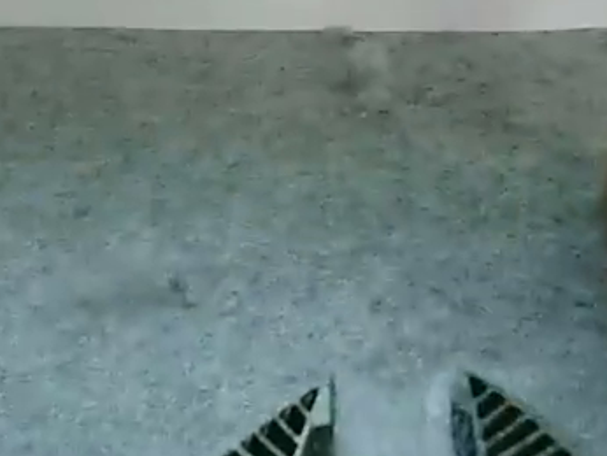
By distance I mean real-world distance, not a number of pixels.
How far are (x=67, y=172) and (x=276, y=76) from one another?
0.386ft

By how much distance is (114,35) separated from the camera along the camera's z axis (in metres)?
0.459

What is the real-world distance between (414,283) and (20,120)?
21.6cm

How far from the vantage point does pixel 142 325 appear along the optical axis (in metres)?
0.301

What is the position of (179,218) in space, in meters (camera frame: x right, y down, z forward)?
(-0.052, -0.004, 0.344)

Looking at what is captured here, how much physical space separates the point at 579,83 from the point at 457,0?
3.32 inches

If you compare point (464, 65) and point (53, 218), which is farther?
point (464, 65)

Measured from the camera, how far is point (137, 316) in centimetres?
30.5

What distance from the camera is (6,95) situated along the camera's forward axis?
420mm

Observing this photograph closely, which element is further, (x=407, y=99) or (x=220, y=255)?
(x=407, y=99)

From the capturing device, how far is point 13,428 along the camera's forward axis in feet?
0.891

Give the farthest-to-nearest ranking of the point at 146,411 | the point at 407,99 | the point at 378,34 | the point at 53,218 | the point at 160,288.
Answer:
the point at 378,34, the point at 407,99, the point at 53,218, the point at 160,288, the point at 146,411

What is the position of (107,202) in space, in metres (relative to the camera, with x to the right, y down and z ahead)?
(-0.084, -0.011, 0.355)

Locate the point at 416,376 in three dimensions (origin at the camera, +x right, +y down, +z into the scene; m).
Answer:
(0.040, 0.052, 0.274)

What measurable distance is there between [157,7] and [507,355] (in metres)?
0.289

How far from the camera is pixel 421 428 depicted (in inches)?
10.16

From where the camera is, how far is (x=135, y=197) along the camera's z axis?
0.356 meters

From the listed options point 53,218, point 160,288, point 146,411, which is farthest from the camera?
point 53,218

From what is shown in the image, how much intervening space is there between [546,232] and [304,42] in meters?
0.188

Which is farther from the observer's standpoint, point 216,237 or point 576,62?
point 576,62

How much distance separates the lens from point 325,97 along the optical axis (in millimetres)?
405

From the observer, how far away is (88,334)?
30.0 cm

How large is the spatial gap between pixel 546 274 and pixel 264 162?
139 mm
